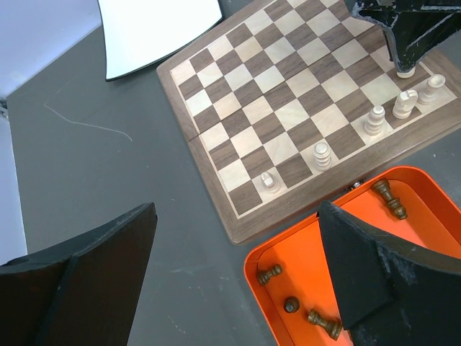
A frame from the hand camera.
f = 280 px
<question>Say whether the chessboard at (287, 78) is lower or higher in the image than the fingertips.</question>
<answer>Higher.</answer>
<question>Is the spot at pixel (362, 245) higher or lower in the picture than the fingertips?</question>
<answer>Lower.</answer>
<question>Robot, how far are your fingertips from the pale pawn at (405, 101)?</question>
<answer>About 0.206 meters.</answer>
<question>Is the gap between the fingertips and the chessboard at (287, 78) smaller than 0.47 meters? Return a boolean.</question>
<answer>True</answer>
